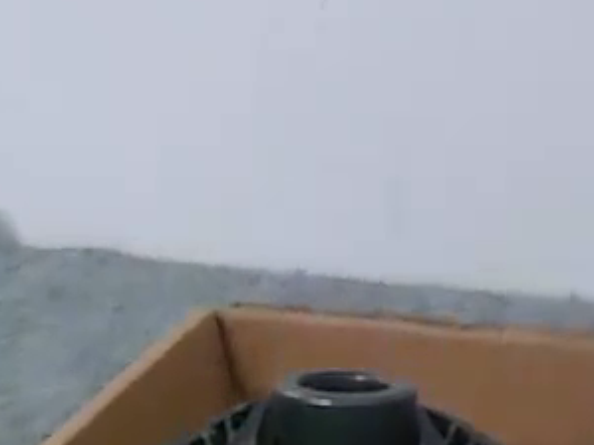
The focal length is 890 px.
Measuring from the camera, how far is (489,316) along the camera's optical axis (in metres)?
0.346

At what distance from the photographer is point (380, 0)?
0.346m

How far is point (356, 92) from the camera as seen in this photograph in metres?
0.364

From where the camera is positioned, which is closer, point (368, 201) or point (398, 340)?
point (398, 340)

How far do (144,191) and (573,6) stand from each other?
211 millimetres

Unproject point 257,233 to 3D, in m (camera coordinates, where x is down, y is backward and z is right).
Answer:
(0.005, -0.408, -0.018)

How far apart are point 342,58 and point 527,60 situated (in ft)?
0.244

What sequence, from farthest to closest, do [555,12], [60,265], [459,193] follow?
[60,265] → [459,193] → [555,12]

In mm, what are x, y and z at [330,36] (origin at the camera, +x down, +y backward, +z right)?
(-74, -359, 14)

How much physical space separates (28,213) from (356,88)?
188mm

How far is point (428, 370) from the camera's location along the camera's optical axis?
0.253m

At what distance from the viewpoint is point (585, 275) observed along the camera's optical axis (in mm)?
352

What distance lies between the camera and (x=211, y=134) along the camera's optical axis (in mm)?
398

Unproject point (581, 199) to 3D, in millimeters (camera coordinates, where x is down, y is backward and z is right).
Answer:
(-9, -342, 111)

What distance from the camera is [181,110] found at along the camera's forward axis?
15.73 inches

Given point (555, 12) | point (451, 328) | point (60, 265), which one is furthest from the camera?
point (60, 265)

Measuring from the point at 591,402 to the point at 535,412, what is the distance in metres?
0.016

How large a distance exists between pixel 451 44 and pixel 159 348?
166mm

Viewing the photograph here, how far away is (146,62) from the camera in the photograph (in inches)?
15.67

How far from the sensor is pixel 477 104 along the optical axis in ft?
1.131

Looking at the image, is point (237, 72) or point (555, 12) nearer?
point (555, 12)

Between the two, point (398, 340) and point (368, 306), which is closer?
point (398, 340)
